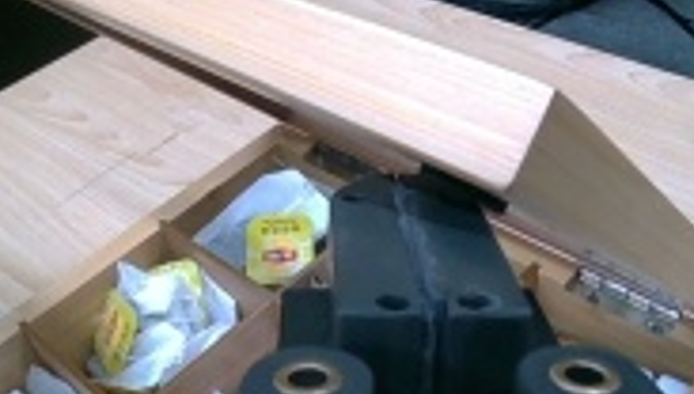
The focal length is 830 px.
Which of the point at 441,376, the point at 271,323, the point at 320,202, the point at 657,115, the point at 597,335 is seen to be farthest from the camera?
the point at 657,115

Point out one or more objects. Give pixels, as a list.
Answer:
- raised lid (172, 13)

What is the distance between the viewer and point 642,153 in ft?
1.50

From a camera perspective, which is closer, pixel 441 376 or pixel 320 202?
pixel 441 376

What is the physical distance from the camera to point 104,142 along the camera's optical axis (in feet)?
1.73

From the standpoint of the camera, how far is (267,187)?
36.3cm

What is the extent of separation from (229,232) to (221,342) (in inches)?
2.76

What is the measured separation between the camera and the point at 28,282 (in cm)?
43.9

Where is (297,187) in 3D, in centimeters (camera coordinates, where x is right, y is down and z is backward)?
(-2.2, -0.4, -36.2)

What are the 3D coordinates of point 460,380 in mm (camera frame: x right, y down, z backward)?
(11, 17, -78)

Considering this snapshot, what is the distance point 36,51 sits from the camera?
115.8 cm

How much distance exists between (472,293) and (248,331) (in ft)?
0.77

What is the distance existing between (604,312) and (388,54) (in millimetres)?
228

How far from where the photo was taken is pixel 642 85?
505mm

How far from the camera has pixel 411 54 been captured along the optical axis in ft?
0.28

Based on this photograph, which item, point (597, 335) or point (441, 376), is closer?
point (441, 376)

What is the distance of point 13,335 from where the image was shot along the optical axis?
31.3 centimetres

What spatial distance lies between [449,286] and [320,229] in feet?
0.89
